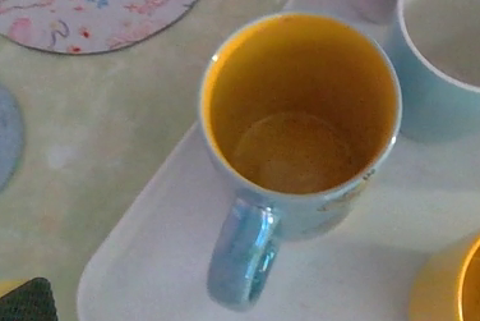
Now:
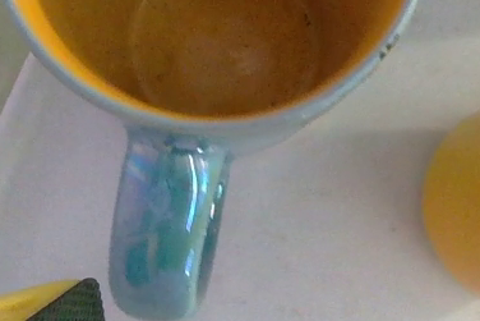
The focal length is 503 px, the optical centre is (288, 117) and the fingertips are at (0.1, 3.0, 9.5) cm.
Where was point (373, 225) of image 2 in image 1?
[371, 312]
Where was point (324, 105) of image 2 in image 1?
[338, 195]
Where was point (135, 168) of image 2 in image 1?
[236, 211]
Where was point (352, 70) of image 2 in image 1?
[354, 178]
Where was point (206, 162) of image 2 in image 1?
[271, 216]
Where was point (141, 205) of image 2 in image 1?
[235, 229]
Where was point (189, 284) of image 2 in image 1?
[246, 286]
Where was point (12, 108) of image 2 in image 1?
[157, 178]
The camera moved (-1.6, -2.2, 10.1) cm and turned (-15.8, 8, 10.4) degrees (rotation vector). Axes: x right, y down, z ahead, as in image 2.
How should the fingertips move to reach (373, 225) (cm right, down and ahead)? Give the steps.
Match in image 1: (371, 312)
Lens distortion: small
Without the rotation = (371, 312) rotated by (15.8, -8, -10.4) degrees = (316, 153)
Shift in y = 153 - 225 = -72 px
Pixels from centre = 153 - 117 = 36 px
Depth = (focal length * move down - pixels from centre * move ahead) / shift = (503 * (-2.2) - 36 * 10.1) / (-72) = (-1106.6 - 363.6) / (-72) = -1470.2 / (-72) = 20.4 cm
Right of the camera = (x - centre x) * depth / focal length = (373 - 288) * 20.4 / 503 = 3.4 cm
Down from the camera = (y - centre y) * depth / focal length = (225 - 117) * 20.4 / 503 = 4.4 cm
From the fingertips = (right, down, depth) - fingertips = (3.4, 4.4, 20.4) - (0.1, 3.0, 9.5) = (3.3, 1.4, 10.9) cm
Between the fingers? no
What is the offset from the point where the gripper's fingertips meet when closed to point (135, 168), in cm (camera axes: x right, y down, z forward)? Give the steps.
Match in image 1: (236, 211)
Lens distortion: small
Without the rotation = (236, 211) rotated by (15.8, -8, -10.4) degrees = (170, 87)
Shift in y = 87 - 168 = -81 px
Pixels from centre = 87 - 117 = -30 px
Depth = (focal length * move down - pixels from centre * move ahead) / shift = (503 * (-2.2) - (-30) * 10.1) / (-81) = (-1106.6 - (-303)) / (-81) = -803.6 / (-81) = 9.9 cm
Right of the camera = (x - centre x) * depth / focal length = (135 - 288) * 9.9 / 503 = -3.0 cm
Down from the camera = (y - centre y) * depth / focal length = (168 - 117) * 9.9 / 503 = 1.0 cm
From the fingertips = (right, down, depth) - fingertips = (-3.0, 1.0, 9.9) - (0.1, 3.0, 9.5) = (-3.1, -2.0, 0.4) cm
Between the fingers? maybe
